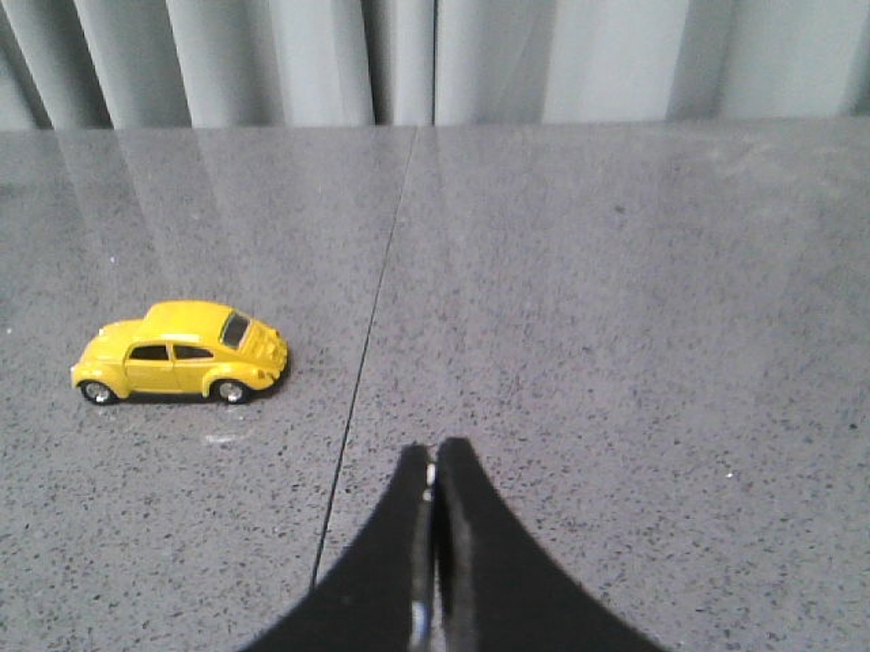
[request] Does the yellow beetle lie left or right of the jaws?
[reply] The answer is left.
[request] Compute the distance along the gripper's forward axis from the finger tips to the yellow beetle.
[reply] 20.3 cm or so.
